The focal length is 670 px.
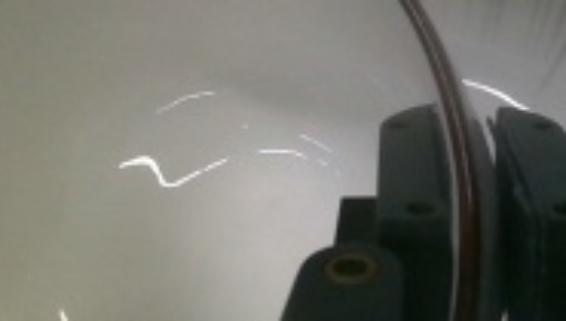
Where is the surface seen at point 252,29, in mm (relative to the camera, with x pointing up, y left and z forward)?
(24, 5, 124)

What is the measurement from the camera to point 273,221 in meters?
0.148

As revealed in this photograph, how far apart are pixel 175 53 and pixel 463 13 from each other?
0.252 feet

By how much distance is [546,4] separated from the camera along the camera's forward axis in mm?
155

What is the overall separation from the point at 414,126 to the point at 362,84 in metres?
0.033

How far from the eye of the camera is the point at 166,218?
6.21 inches

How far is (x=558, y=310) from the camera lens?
2.78 inches

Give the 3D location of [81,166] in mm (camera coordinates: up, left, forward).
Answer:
(-1, 44, 159)

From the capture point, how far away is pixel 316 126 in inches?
5.51

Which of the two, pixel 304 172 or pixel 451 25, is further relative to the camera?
pixel 451 25

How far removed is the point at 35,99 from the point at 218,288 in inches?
2.15

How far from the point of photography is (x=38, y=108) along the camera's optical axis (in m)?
0.148

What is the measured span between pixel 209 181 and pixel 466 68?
0.240 ft

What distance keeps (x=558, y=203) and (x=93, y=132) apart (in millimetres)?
109

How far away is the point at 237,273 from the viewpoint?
0.150 meters

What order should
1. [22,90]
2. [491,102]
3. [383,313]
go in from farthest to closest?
[491,102]
[22,90]
[383,313]

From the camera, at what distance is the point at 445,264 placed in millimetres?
72

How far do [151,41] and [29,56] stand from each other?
0.98 inches

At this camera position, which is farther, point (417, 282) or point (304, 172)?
point (304, 172)

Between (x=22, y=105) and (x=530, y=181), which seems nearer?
(x=530, y=181)

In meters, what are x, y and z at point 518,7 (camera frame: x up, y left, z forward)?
(0.039, -0.059, 0.160)

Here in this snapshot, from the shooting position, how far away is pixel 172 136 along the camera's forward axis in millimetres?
152

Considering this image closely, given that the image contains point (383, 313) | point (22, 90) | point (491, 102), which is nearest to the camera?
point (383, 313)
